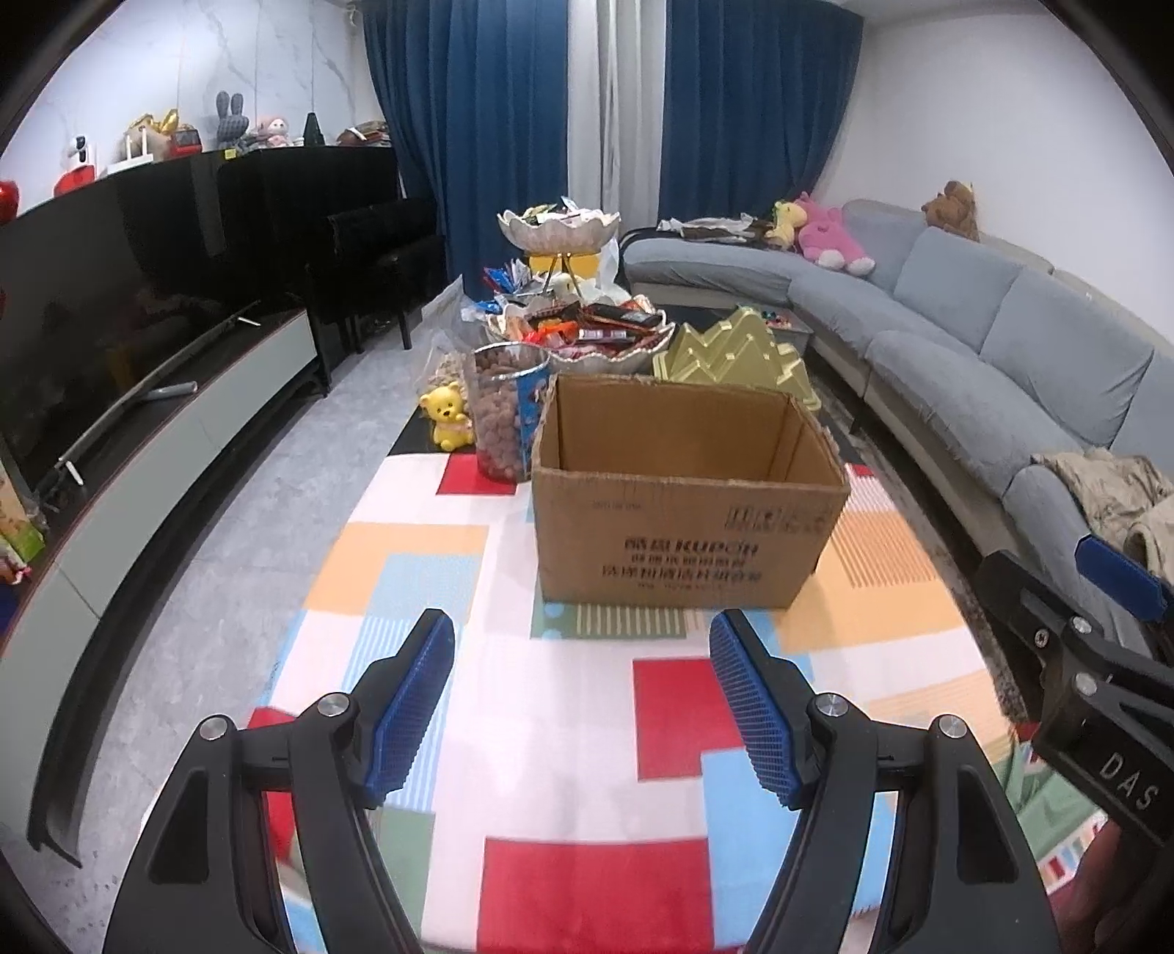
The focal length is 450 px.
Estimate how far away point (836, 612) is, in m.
0.377
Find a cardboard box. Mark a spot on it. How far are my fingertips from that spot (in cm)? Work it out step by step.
Where the fingertips would meet: pixel (581, 616), depth ≈ 13.1 cm
Cardboard box: pixel (670, 494), depth ≈ 29.5 cm
Forward = object depth - fingertip depth = 29.5 - 13.1 = 16.4 cm
Right of the fingertips ≈ 5.8 cm
Down from the fingertips ≈ -3.7 cm
Total distance = sqrt(forward^2 + right^2 + down^2) = sqrt(16.4^2 + 5.8^2 + (-3.7)^2) = 17.8 cm
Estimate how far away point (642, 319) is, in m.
0.626
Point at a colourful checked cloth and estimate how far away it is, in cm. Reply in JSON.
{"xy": [580, 803], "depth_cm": 26.0}
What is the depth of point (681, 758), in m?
0.284
